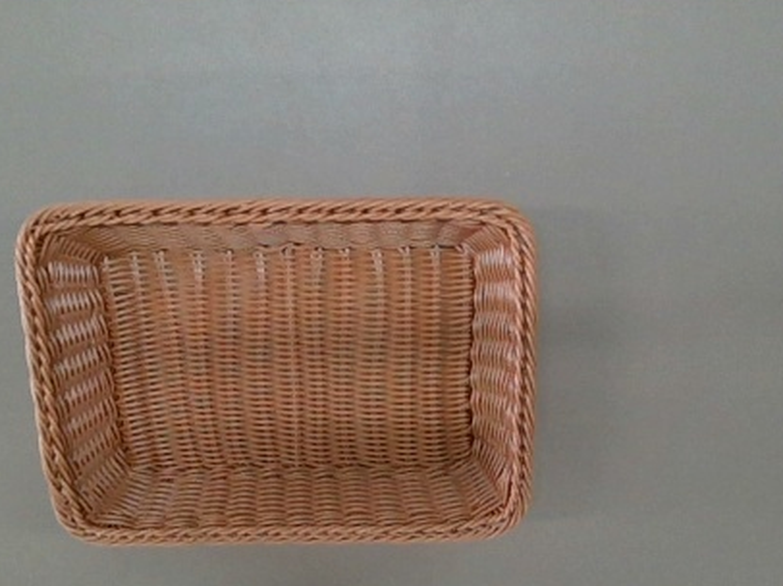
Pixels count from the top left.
<question>What's the actual width across the brown basket seen at column 257, row 369? Roughly is fine. Answer in a sentence.</question>
<answer>My estimate is 24 cm.</answer>
<question>How long do you think the brown basket seen at column 257, row 369 is? Roughly is fine. Tell me briefly.</question>
<answer>34 cm.</answer>
